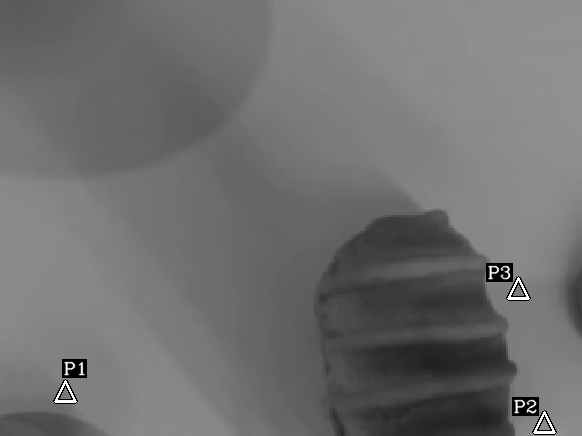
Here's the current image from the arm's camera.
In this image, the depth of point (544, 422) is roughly 20.9 centimetres.
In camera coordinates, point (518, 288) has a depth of 21.6 centimetres.
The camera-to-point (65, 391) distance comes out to 18.4 centimetres.
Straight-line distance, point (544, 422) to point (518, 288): 5.1 centimetres.
